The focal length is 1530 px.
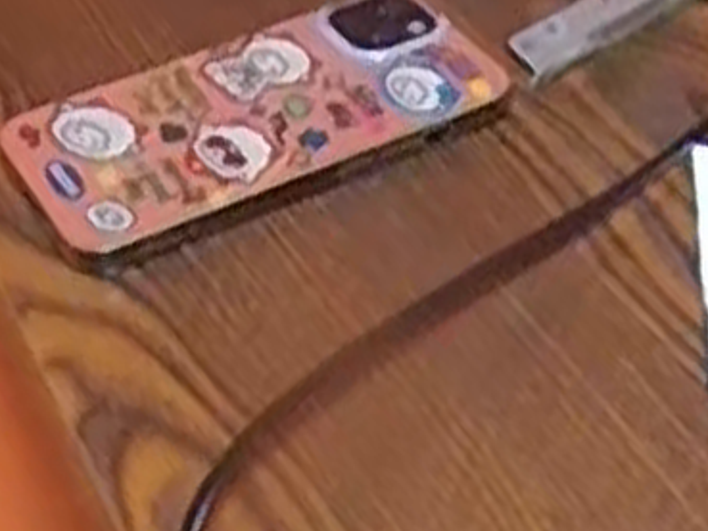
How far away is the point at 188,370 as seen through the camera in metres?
0.379

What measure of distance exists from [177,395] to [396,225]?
75mm

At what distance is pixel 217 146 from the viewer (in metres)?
0.418

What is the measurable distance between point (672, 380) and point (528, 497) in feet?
0.161

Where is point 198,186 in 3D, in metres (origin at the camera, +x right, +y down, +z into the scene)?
(-0.042, -0.021, 0.408)

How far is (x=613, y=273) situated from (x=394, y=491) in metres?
0.088

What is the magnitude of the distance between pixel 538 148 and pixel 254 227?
82mm

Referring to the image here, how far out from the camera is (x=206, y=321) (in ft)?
1.275

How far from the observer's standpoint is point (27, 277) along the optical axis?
39.1 centimetres

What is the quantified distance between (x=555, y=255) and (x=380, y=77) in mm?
77

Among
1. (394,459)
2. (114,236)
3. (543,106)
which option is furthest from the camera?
(543,106)

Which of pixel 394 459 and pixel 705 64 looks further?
pixel 705 64

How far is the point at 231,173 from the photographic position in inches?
16.27

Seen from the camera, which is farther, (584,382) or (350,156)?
(350,156)

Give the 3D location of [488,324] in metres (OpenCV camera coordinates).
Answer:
(0.034, 0.015, 0.388)

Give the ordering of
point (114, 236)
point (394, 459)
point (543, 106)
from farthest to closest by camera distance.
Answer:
1. point (543, 106)
2. point (114, 236)
3. point (394, 459)

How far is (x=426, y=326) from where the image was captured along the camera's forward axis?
385mm

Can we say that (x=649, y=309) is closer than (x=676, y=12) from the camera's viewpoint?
Yes

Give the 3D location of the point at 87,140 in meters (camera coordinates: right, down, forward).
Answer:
(-0.073, -0.034, 0.419)

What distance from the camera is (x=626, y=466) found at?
355mm

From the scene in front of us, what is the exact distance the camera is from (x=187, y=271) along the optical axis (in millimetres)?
399

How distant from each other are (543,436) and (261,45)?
0.496 ft

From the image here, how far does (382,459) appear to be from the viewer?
0.356m
